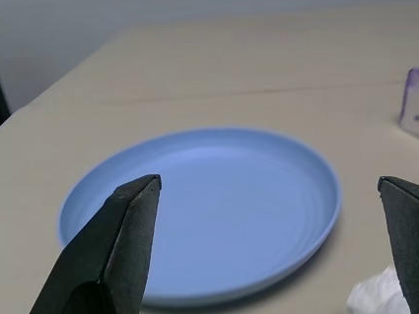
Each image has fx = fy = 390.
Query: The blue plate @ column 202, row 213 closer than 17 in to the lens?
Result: yes
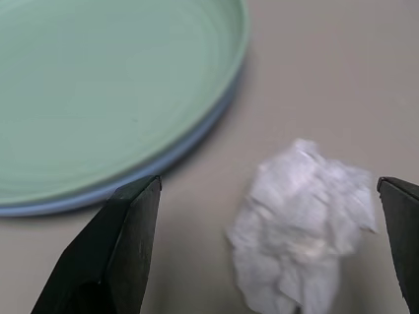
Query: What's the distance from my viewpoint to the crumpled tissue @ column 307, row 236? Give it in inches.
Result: 5.7
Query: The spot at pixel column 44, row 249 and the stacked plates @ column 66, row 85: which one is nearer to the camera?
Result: spot at pixel column 44, row 249
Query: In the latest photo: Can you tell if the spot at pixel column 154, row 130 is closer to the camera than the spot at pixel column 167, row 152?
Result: no
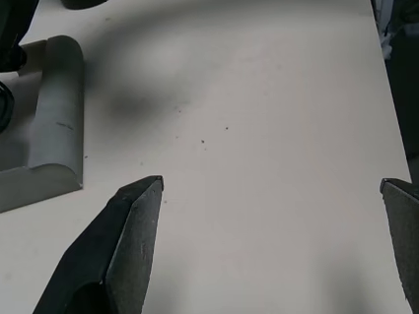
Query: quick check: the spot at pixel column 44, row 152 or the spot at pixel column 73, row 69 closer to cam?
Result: spot at pixel column 44, row 152
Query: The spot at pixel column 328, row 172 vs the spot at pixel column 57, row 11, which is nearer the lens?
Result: spot at pixel column 328, row 172
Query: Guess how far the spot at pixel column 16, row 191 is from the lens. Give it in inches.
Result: 8.7
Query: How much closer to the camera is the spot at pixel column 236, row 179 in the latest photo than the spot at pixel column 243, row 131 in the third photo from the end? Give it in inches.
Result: 5.2
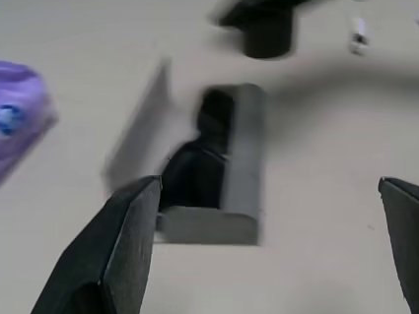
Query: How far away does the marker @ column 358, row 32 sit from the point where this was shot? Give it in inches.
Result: 17.6
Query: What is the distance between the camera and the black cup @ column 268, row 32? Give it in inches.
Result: 15.8
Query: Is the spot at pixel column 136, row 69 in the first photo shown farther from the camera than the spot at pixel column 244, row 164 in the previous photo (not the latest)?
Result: yes
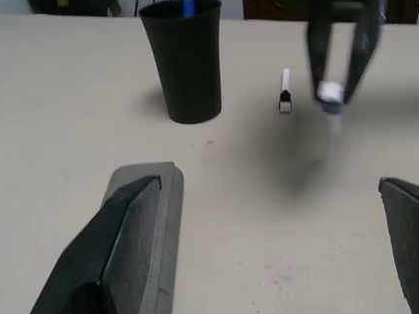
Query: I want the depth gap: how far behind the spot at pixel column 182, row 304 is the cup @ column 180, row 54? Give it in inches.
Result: 5.1
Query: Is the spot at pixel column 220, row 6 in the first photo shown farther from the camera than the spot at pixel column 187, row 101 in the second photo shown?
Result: yes
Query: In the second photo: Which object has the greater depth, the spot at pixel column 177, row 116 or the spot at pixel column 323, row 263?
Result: spot at pixel column 177, row 116
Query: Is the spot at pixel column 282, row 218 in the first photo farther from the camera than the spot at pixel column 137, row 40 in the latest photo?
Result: no
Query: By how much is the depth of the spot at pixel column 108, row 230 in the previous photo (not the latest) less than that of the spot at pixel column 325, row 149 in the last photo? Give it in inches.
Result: 10.4
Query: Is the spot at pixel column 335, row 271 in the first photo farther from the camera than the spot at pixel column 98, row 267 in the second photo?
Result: yes
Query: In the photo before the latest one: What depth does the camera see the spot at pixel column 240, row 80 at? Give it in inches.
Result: 15.3
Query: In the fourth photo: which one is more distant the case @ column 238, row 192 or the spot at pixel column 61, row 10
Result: spot at pixel column 61, row 10
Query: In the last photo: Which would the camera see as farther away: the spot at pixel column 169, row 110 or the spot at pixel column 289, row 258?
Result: spot at pixel column 169, row 110
